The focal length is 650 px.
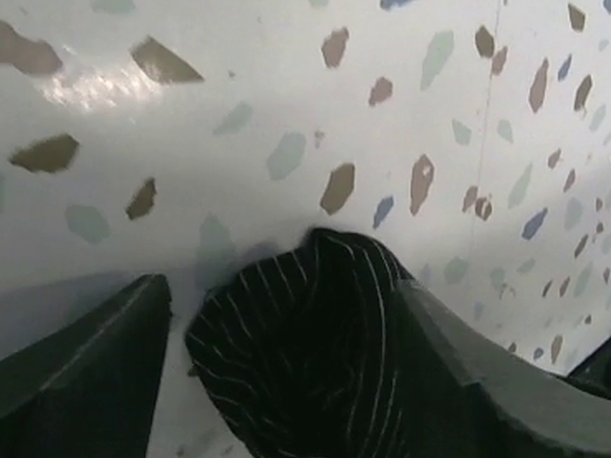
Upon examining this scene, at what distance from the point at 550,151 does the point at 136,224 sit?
191 mm

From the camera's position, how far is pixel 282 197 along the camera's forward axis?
0.176 metres

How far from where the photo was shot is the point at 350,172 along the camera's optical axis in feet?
0.625

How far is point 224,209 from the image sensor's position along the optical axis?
0.164 m

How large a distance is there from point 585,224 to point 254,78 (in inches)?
9.05

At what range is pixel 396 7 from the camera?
17.9 centimetres

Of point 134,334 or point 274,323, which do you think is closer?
point 134,334

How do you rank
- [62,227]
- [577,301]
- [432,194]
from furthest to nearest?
1. [577,301]
2. [432,194]
3. [62,227]

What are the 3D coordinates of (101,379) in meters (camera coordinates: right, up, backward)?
(-0.032, -0.023, -0.102)

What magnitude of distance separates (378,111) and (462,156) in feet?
0.171

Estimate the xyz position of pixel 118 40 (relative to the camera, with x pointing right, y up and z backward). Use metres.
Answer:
(-0.038, 0.038, -0.129)

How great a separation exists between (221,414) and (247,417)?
0.011 metres

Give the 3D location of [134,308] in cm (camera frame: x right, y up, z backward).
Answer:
(-3.2, -1.5, -12.1)

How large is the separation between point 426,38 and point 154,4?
91 mm

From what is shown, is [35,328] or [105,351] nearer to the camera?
[105,351]

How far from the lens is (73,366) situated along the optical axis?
0.303 ft

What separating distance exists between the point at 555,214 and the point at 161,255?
20.5cm

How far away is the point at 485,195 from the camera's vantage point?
24.8cm

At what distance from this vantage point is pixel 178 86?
142 mm

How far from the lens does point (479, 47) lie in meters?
0.211

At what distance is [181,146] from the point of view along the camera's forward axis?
5.85 inches

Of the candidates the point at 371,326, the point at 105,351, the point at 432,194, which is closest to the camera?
the point at 105,351

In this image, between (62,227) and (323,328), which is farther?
(323,328)
